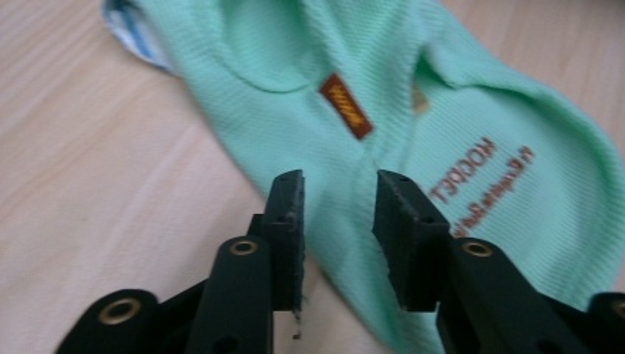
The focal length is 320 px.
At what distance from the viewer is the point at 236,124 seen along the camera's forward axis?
0.451 feet

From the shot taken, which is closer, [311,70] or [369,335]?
[369,335]

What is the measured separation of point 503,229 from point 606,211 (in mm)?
52

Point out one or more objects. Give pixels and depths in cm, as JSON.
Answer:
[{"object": "green fabric", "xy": [457, 124], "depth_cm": 15.5}]

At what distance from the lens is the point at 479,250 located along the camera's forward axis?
0.235 ft

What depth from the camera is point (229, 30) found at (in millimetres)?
157

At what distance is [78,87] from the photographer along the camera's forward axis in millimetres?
145

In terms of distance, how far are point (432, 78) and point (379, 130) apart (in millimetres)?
49

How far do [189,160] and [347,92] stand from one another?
7.6 centimetres

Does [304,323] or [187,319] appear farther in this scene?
[304,323]

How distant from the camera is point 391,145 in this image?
139mm

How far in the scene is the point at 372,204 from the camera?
0.12 metres

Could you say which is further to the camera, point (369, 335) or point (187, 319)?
point (369, 335)

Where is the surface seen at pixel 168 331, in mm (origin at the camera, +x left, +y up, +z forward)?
(28, -30, 61)

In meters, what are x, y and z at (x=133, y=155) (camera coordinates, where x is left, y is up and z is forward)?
(0.078, 0.009, 0.138)

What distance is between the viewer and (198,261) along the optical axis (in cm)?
12.7

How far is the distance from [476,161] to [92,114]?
0.576ft

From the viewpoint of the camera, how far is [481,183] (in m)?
0.14
